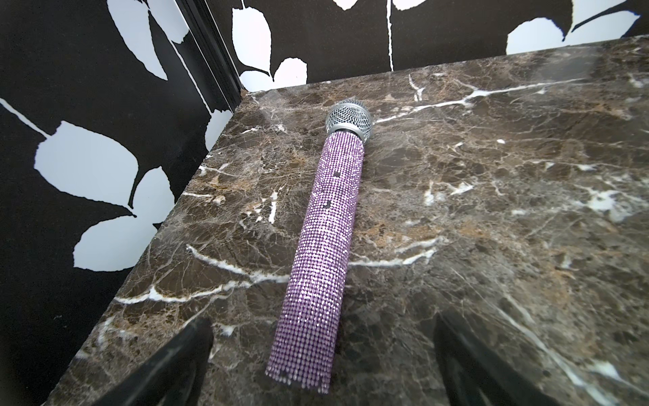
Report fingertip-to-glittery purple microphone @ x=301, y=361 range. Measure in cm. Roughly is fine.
4
